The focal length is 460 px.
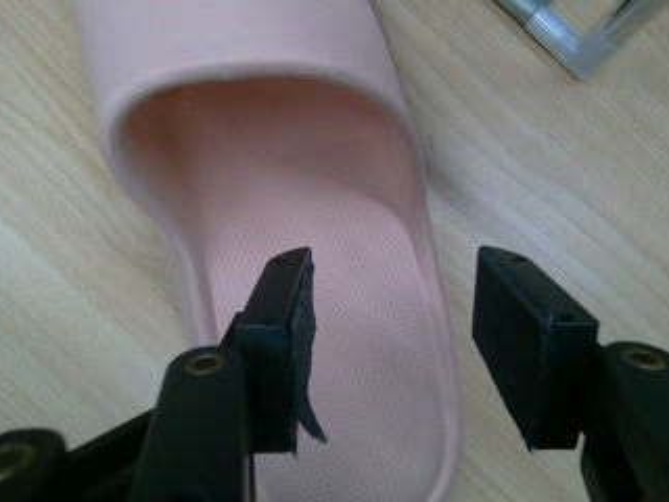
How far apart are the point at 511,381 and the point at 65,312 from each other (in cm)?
16.2

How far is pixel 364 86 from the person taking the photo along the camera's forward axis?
0.372ft

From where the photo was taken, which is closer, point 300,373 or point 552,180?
point 300,373

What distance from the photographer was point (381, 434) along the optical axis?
14.6 cm

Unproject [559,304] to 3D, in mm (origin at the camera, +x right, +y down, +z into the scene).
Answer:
(38, 9, 75)

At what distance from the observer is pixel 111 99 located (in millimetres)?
103

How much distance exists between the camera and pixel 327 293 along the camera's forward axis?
15.1cm

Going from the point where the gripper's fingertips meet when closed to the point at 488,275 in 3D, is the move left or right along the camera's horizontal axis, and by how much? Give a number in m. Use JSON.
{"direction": "right", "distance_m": 0.018}

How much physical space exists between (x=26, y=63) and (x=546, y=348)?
21.2cm

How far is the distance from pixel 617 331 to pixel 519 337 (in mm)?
138

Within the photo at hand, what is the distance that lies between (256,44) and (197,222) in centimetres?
6.5

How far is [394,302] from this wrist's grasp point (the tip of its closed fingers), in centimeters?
4.1

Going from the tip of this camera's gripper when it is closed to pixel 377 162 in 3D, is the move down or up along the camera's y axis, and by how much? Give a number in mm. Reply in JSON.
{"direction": "up", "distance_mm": 38}

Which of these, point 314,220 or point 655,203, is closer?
point 314,220

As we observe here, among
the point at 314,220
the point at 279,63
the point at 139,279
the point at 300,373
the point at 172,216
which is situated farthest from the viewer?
the point at 139,279

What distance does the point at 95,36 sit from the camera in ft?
0.374

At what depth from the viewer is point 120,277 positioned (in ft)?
0.583

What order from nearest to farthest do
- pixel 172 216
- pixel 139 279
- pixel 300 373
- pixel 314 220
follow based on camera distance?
pixel 300 373 < pixel 172 216 < pixel 314 220 < pixel 139 279

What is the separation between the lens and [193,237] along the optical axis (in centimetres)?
14.5

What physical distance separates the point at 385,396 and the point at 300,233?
61 mm

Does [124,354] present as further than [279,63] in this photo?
Yes

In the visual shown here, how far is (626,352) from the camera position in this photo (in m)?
0.068

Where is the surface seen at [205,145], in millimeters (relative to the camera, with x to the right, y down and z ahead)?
(-45, -37, 163)

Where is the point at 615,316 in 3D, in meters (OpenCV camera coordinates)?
(0.119, 0.028, 0.186)

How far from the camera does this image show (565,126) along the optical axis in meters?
0.194

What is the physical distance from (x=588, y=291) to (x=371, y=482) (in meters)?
0.119

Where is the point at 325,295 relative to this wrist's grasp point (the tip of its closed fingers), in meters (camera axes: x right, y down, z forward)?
(-0.017, 0.008, 0.039)
